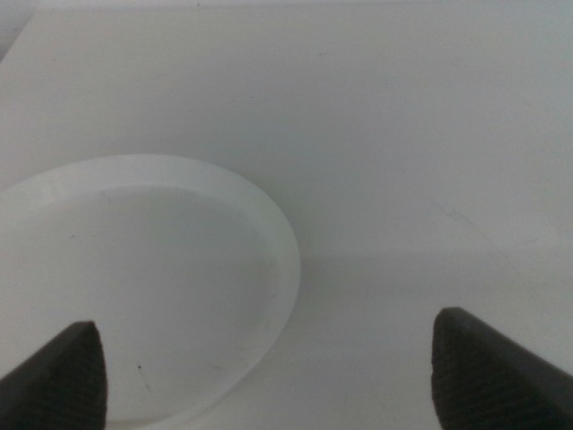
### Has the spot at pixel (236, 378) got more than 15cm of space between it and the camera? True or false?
true

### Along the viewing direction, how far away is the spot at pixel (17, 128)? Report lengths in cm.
40.5cm

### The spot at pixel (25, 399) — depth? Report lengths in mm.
81mm

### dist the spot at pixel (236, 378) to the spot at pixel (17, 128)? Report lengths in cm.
28.5cm

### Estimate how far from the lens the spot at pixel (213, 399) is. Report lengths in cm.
22.8cm

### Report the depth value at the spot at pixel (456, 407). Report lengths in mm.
108mm

